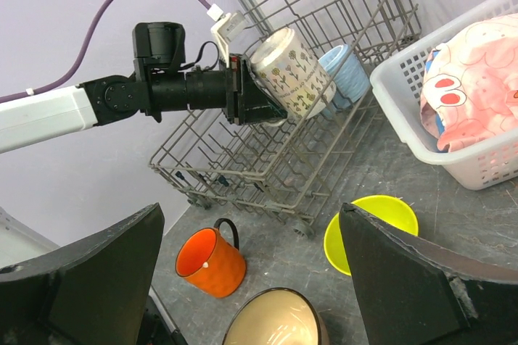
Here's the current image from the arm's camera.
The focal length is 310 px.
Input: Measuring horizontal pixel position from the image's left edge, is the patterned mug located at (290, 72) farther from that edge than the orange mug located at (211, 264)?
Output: yes
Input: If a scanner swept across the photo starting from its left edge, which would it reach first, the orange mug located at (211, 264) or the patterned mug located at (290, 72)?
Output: the orange mug
